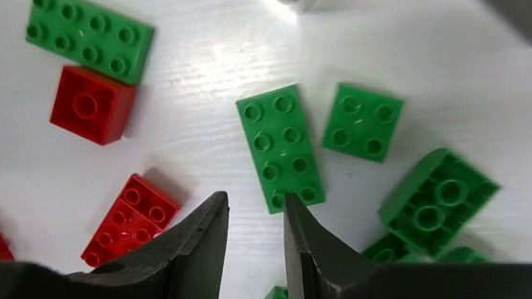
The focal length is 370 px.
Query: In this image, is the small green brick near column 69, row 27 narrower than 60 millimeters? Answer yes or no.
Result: yes
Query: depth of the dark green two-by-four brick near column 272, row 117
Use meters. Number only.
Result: 0.189
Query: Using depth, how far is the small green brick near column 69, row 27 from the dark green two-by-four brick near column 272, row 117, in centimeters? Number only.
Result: 11.5
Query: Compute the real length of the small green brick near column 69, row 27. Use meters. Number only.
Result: 0.065
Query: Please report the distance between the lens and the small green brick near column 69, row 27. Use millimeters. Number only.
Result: 191
